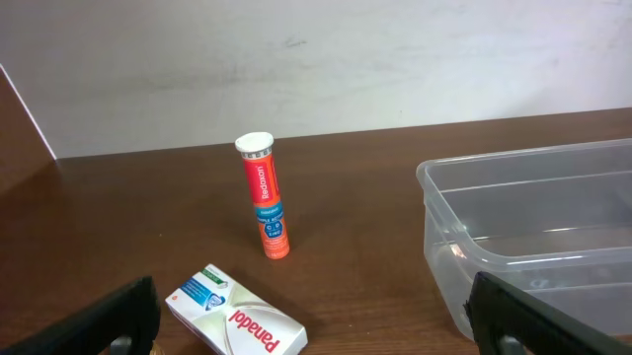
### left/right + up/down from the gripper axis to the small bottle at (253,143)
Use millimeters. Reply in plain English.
The alignment correction needed for the small bottle at (253,143) in the gripper's frame is 54 millimeters to the left and 23 millimeters down.

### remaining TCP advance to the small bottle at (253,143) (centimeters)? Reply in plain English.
Ignoring sideways offset, the small bottle at (253,143) is ahead of the fingertips along the approach axis by 19 centimeters.

